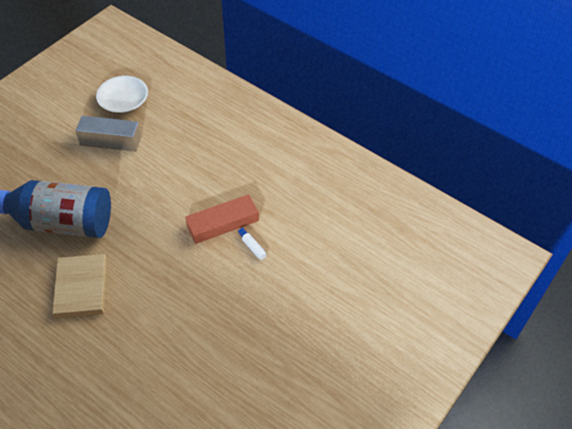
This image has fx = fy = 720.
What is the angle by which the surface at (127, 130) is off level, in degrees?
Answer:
0 deg
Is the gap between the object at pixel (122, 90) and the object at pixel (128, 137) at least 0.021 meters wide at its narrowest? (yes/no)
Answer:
yes
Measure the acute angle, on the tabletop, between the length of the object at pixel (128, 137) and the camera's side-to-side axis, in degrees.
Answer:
8 deg
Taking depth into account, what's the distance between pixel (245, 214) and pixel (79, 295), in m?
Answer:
0.229 meters
